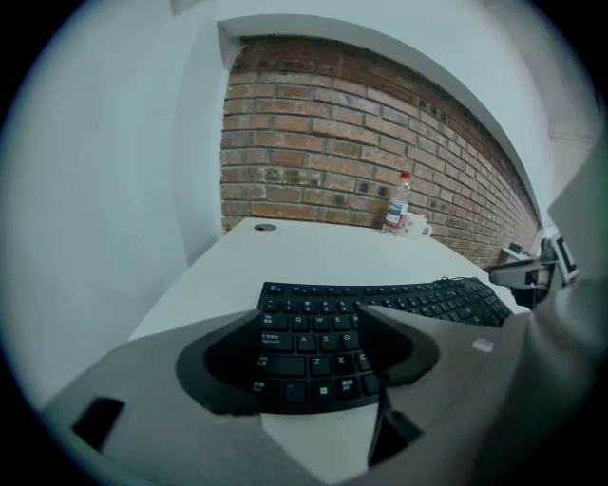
[request] I'd like the distance from the camera to the point at (218, 196).
[reply] Estimated at 17.3 in.
[request] Would you say the point at (288, 181) sits under 9.5 in away from the camera? (Y/N)
[reply] N
[request] Give the depth of the point at (289, 194) relative to the camera.
[reply] I'd say 18.3 in.
[request] The point at (279, 255) vs the point at (261, 205), which is nearer the lens?
[reply] The nearer one is the point at (279, 255).
[request] How far would I have to move to get from the point at (289, 194) to the point at (302, 209) in a straight line?
[reply] They're about 2.7 in apart.
[request] What's the distance from my viewpoint to the point at (356, 146)?
[reply] Looks like 16.4 in.
[request] What's the range from the camera to the point at (302, 209)?
[reply] 19.3 in.
